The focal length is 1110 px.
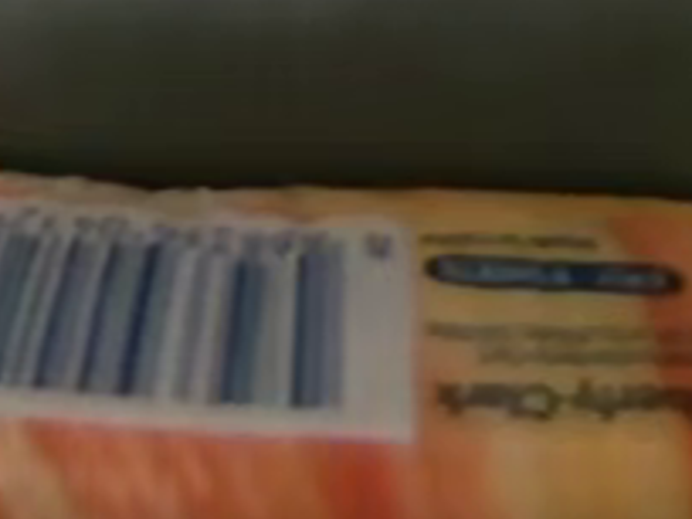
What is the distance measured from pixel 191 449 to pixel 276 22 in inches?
1.04

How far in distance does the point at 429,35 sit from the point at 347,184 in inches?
0.50

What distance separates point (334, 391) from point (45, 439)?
16mm

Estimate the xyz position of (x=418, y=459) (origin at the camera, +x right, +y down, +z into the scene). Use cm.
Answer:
(0.4, 1.1, 6.2)

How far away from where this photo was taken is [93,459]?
0.199 ft

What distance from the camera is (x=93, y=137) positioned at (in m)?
0.074

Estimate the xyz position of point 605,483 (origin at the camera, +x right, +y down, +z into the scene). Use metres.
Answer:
(0.014, 0.012, 0.063)

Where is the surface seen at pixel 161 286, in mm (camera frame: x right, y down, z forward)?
(-12, 2, 68)

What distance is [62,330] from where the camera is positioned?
0.065m

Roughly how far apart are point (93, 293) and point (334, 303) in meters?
0.015

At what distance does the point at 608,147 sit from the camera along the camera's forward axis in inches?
2.92

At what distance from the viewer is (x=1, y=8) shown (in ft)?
0.219

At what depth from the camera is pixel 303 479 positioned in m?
0.062

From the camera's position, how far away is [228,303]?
67mm

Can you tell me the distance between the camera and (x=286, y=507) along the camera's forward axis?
0.203 feet

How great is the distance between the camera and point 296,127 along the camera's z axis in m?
0.074
